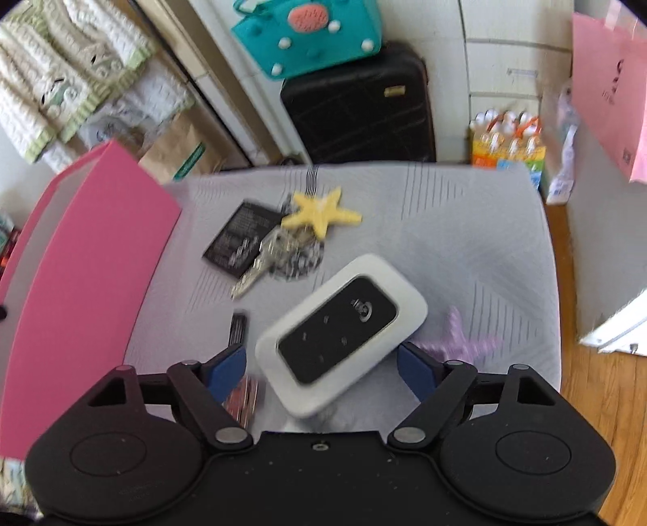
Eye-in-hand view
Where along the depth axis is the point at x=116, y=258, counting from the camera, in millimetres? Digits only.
214
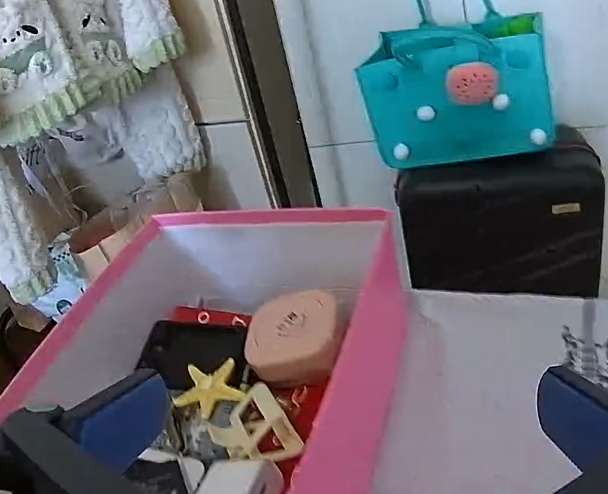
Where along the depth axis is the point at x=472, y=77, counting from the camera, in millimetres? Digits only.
816
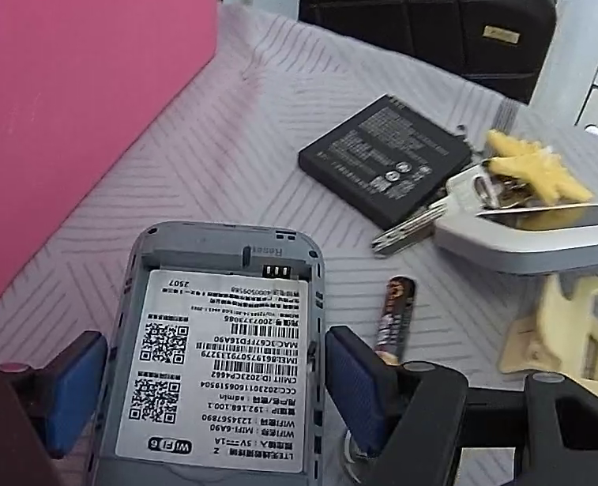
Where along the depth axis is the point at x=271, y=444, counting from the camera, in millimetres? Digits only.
124
